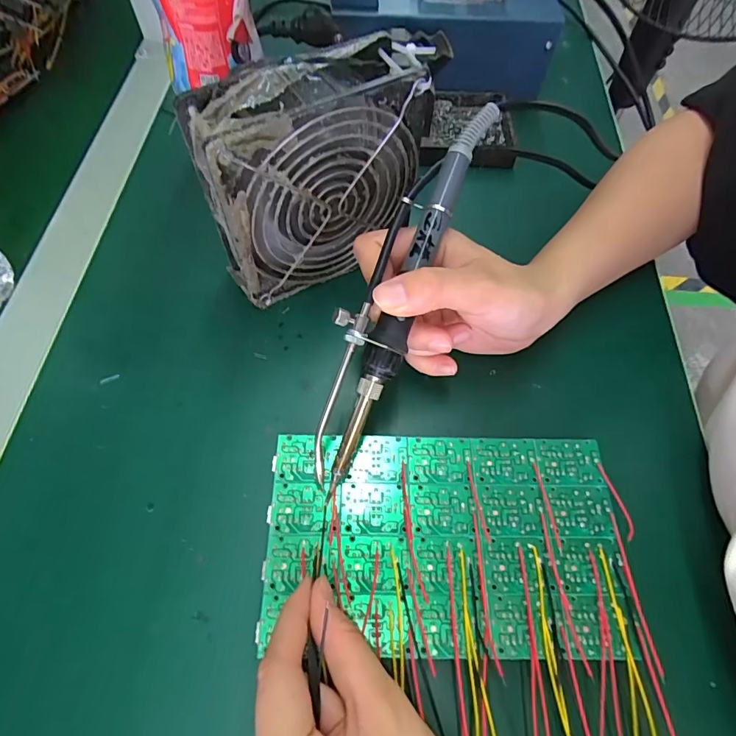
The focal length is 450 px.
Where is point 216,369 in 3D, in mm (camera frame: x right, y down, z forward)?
(-94, 1, 279)

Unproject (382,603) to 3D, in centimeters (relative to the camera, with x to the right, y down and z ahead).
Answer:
(0.7, 11.0, 20.9)

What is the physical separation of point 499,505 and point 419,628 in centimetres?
7.1

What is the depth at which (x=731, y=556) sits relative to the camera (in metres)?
0.202

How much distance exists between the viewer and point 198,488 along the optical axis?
9.66 inches

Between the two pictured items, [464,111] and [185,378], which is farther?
[464,111]

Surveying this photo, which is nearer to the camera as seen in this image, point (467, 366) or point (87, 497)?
point (87, 497)

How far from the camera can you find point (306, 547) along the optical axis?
0.716 ft

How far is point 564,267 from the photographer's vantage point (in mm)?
258

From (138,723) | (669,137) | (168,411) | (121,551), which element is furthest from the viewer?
(669,137)

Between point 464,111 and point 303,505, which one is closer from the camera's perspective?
point 303,505

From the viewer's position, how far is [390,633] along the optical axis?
0.203 metres

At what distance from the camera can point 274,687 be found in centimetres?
15.8

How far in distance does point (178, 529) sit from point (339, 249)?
0.187 metres

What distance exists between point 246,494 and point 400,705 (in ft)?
0.403

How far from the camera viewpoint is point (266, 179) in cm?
21.6

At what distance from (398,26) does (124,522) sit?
1.251 ft

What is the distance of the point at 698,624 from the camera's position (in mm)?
222

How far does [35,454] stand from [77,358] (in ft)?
0.200

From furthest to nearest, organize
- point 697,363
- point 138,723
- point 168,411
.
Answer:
point 697,363, point 168,411, point 138,723

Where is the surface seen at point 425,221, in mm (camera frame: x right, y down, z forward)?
(28, -72, 223)

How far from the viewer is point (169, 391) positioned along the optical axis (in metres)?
0.271

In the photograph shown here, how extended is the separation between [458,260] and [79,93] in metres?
0.491
